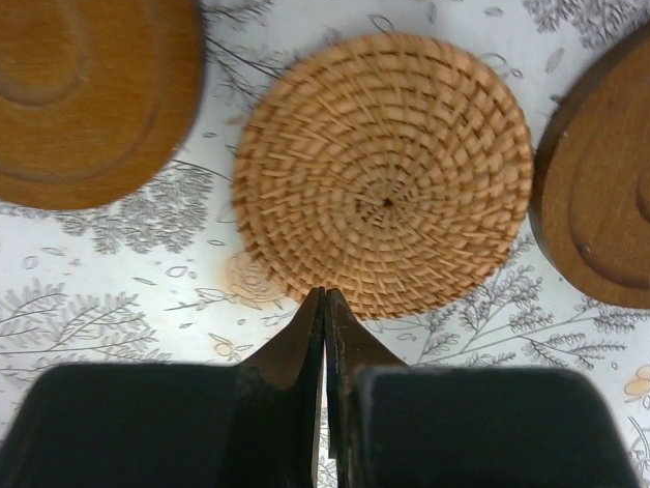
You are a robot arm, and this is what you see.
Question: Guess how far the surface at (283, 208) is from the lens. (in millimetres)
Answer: 147

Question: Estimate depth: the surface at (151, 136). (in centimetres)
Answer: 12.9

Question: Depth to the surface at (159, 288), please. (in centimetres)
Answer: 16.9

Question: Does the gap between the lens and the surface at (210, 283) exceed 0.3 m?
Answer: no

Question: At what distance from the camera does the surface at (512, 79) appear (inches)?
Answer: 5.1

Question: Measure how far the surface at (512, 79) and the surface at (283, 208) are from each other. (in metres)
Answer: 0.087

